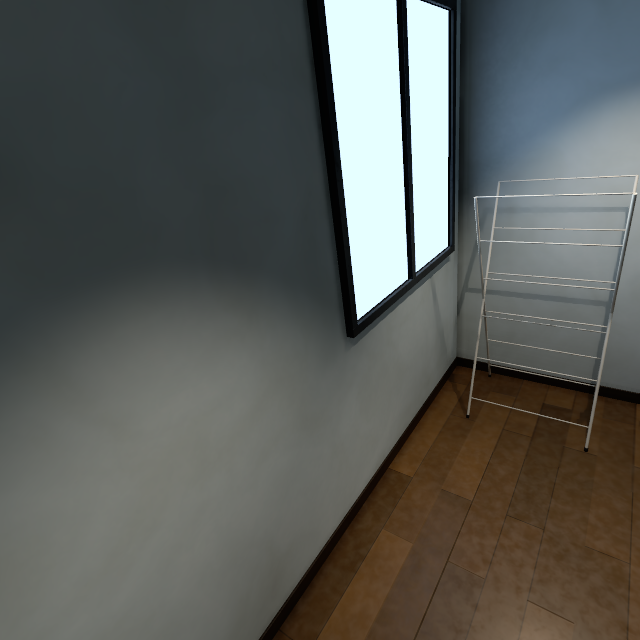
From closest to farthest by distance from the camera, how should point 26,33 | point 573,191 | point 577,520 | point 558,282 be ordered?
point 26,33
point 577,520
point 573,191
point 558,282

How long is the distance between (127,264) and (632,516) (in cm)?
218.5

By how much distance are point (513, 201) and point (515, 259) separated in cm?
34.1

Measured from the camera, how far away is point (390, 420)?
6.917 ft

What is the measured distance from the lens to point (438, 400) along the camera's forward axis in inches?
102.53

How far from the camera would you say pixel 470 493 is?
1.943 metres

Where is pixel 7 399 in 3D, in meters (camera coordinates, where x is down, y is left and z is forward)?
(0.140, 0.550, 0.707)

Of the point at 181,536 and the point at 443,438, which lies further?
the point at 443,438

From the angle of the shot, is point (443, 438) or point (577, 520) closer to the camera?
point (577, 520)

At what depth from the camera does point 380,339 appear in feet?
6.134

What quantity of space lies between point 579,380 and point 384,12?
2.264 metres

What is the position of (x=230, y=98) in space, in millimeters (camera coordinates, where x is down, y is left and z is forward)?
(-547, 221, 993)

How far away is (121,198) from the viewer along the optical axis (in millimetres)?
815

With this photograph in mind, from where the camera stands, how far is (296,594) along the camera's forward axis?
158.1cm

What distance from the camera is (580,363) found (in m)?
2.435

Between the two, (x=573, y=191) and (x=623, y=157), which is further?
(x=573, y=191)

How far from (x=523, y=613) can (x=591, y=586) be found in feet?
0.958

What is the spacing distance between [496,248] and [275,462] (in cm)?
186.7

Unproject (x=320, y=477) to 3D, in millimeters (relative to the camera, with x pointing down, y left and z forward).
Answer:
(633, -2, 1616)

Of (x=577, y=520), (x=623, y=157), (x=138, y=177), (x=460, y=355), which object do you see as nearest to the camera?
(x=138, y=177)

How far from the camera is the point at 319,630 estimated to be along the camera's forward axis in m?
1.497

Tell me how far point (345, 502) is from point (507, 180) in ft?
6.260

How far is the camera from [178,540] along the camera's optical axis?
3.507ft
